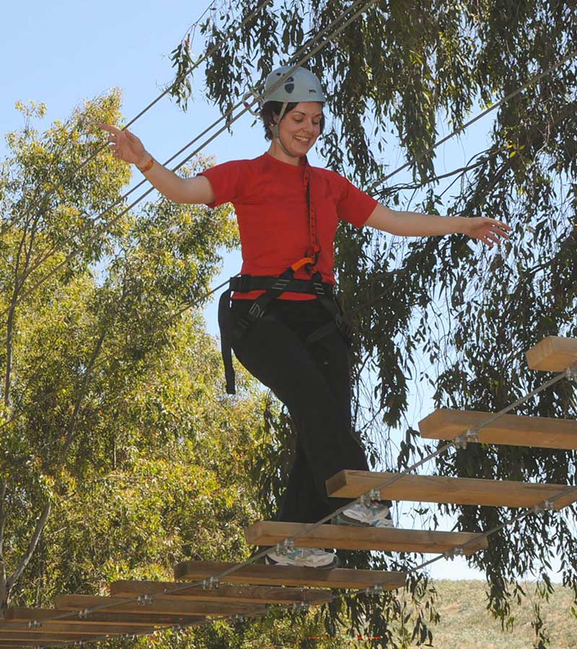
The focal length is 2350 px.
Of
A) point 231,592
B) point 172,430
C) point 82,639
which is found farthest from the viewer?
point 172,430

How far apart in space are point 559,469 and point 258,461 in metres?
2.46

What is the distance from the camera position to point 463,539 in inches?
287

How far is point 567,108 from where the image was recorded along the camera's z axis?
468 inches

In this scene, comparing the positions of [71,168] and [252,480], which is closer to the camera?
[252,480]

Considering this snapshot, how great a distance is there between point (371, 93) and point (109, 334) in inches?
548

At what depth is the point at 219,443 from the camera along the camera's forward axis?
32437 mm

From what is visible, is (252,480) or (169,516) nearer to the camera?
(252,480)

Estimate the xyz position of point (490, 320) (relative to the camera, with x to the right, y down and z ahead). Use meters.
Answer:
(1.03, -0.02, 12.03)

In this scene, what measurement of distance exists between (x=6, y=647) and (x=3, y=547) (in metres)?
15.7

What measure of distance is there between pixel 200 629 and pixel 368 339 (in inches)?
683

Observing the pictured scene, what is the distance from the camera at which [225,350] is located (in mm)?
6934

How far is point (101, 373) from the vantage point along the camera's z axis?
1030 inches

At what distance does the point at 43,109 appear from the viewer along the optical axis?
95.1 ft

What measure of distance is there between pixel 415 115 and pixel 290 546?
21.1ft

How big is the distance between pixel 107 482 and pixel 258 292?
18.9 metres

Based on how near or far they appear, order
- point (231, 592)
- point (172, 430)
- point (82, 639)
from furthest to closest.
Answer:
point (172, 430) → point (82, 639) → point (231, 592)

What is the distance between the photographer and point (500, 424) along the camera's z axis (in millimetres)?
5949

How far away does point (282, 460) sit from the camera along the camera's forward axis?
13.1m

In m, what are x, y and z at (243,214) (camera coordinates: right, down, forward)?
(-0.13, -0.33, 7.00)

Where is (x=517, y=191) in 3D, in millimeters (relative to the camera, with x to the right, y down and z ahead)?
(1200, -697, 12320)

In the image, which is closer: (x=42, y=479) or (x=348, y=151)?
(x=348, y=151)

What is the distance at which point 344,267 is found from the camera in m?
13.0
